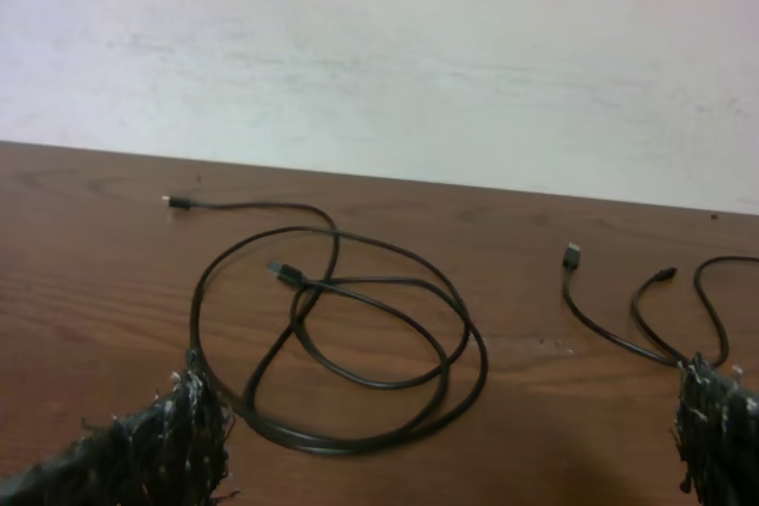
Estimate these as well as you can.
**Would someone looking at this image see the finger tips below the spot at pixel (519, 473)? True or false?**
False.

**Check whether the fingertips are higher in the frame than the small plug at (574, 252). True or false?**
False.

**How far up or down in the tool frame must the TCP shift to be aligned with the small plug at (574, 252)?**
5.0 in down.

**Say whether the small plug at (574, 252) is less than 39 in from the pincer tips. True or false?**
True.

